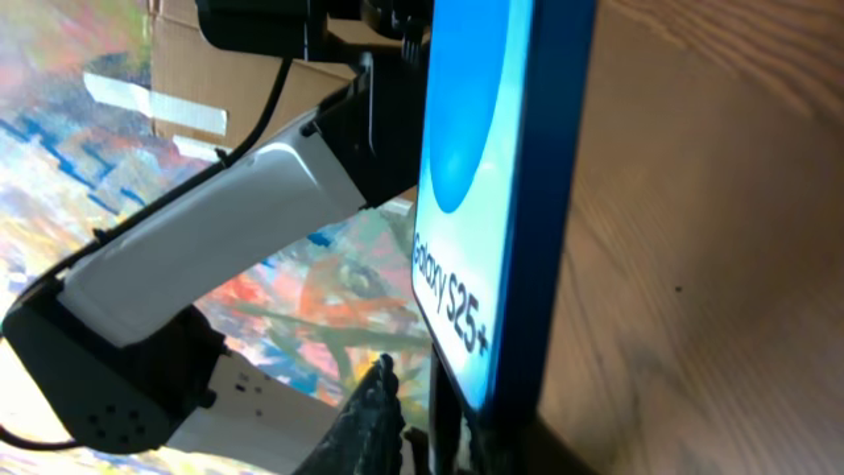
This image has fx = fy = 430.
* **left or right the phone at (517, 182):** Right
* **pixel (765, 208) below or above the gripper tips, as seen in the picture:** Above
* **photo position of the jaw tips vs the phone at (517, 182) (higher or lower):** Lower
